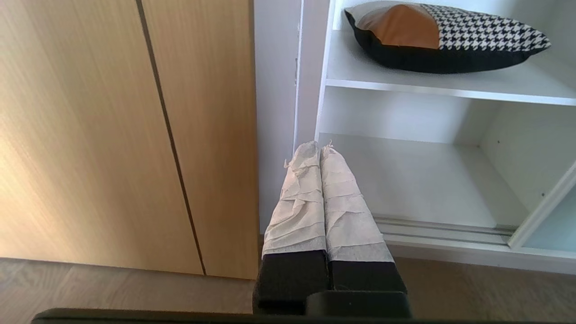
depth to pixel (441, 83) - 746 mm
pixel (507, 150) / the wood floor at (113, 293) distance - 1465 mm
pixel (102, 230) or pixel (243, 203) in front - Pixel (243, 203)
